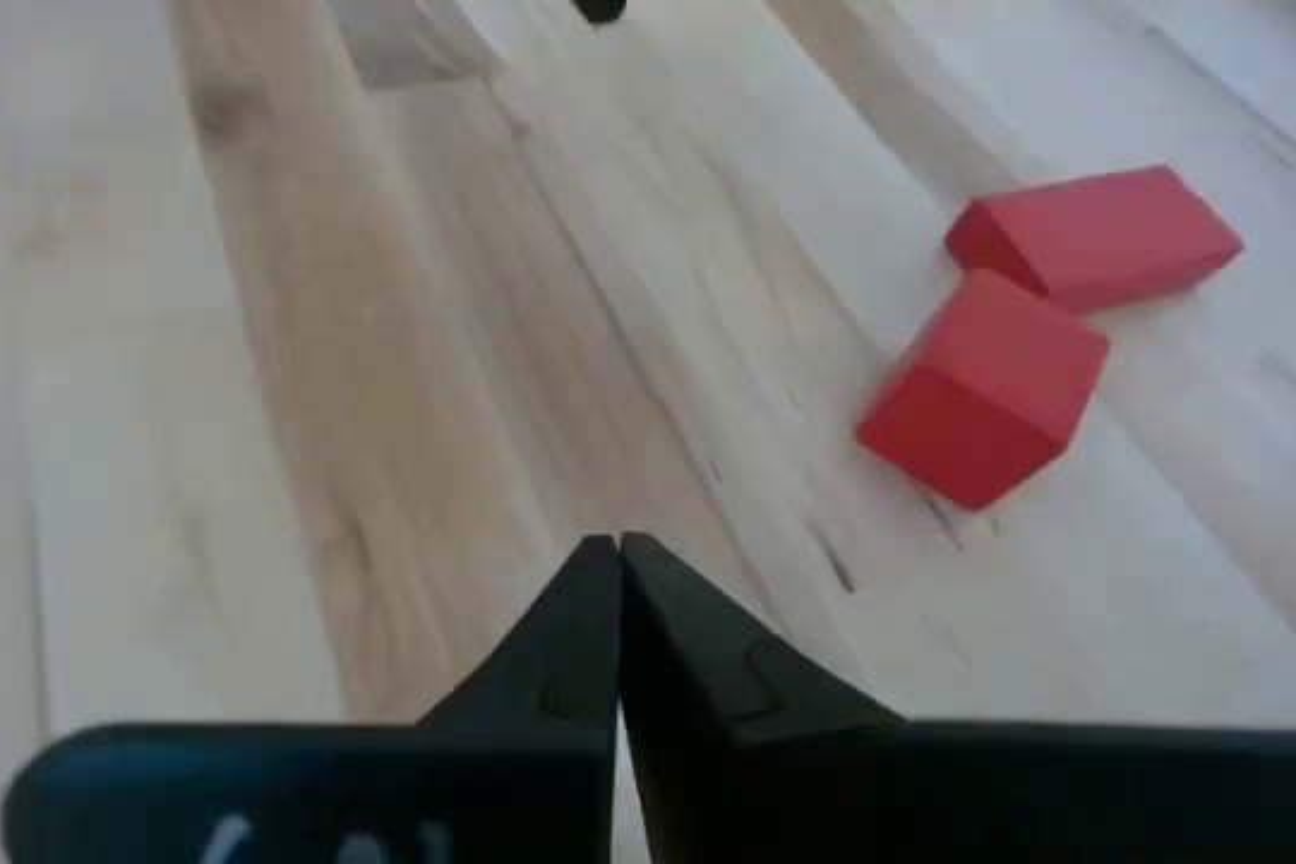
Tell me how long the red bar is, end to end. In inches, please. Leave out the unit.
2.5
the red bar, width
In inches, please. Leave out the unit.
1.3
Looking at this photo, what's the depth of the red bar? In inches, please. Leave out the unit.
7.1
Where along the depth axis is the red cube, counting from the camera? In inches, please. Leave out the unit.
5.5
